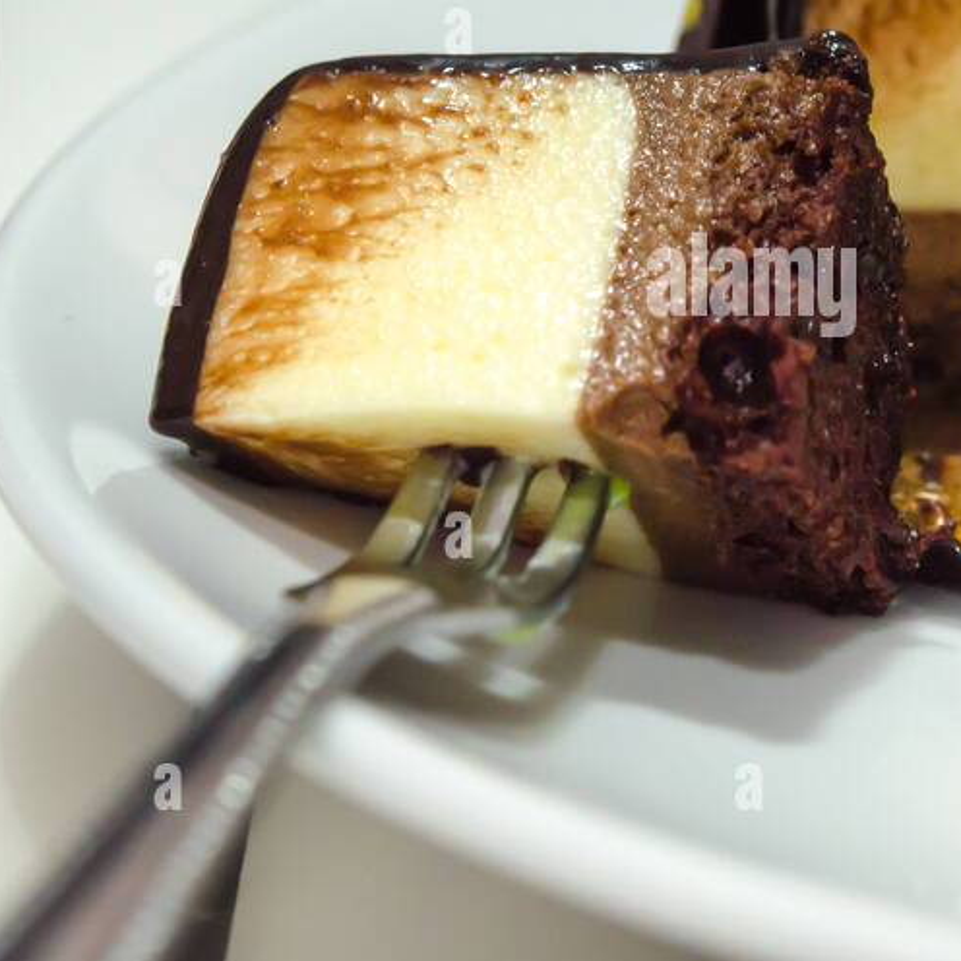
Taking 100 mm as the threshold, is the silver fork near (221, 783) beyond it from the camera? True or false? true
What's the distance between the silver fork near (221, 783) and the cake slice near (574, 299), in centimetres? I get 4.6 cm.
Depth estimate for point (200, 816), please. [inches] I'd estimate 7.6 in.
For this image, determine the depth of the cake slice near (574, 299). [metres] The depth is 0.227 m.
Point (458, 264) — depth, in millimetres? 231 mm or so.
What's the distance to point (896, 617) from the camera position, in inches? Estimated at 9.5 in.
